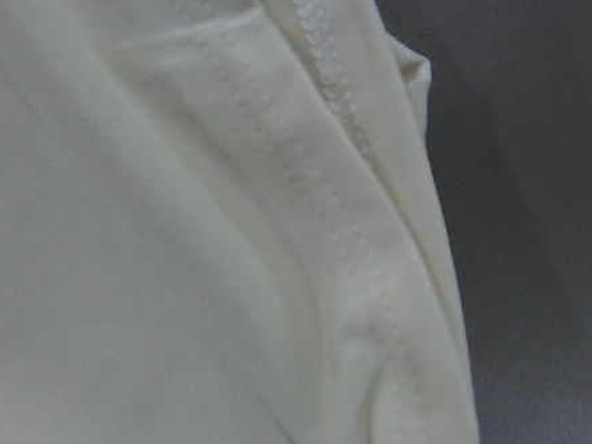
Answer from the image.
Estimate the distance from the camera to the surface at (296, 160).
0.153 m

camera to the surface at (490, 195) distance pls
0.166 m

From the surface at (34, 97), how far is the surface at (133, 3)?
0.035 m

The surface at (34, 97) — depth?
0.163 m

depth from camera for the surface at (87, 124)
0.161 m

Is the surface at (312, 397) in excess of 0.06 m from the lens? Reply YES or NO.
YES

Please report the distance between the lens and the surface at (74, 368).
0.172 m

